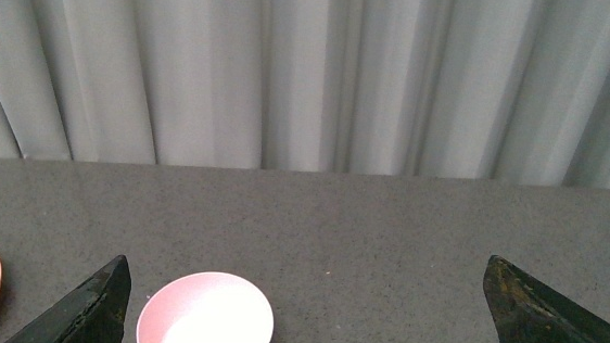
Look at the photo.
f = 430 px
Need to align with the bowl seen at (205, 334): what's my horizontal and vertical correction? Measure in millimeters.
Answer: 66 left, 291 down
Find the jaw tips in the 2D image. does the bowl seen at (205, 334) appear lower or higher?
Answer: lower
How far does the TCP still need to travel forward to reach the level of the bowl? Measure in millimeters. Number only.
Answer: 215
